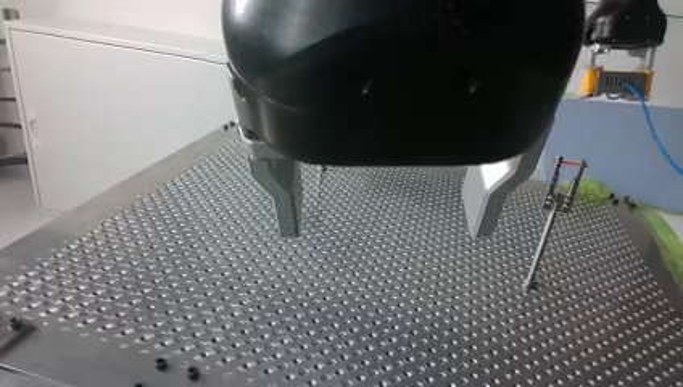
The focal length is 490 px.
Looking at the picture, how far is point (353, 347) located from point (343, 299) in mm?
76

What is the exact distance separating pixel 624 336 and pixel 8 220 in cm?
207.2

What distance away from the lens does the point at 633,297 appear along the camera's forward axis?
614mm

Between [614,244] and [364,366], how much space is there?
0.49 m

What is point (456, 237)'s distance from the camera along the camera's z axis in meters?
0.70

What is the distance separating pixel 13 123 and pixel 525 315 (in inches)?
87.39

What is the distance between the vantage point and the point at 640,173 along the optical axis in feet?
3.46

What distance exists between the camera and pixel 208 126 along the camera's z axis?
158.4 cm

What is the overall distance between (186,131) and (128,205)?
1.00 m

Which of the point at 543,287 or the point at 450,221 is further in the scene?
the point at 450,221

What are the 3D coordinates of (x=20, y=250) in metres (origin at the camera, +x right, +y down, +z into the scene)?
(-0.364, 0.047, 0.546)

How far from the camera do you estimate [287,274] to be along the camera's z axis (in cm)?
56.7

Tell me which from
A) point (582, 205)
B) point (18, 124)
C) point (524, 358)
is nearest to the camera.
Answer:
point (524, 358)

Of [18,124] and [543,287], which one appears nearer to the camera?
[543,287]

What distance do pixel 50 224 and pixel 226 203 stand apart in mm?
217

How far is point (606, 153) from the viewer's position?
1117 mm

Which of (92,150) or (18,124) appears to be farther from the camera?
(18,124)

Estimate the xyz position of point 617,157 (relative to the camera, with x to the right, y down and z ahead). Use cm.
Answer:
(60.8, -11.6, 110.4)

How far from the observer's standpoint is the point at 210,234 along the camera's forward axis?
2.059 feet

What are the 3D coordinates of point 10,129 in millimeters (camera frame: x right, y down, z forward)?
(-1421, -333, 2068)

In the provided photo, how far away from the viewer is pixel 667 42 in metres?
1.37

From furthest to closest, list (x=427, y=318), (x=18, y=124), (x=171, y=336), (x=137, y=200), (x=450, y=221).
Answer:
(x=18, y=124) > (x=450, y=221) > (x=137, y=200) > (x=427, y=318) > (x=171, y=336)

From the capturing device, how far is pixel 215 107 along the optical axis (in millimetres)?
1549
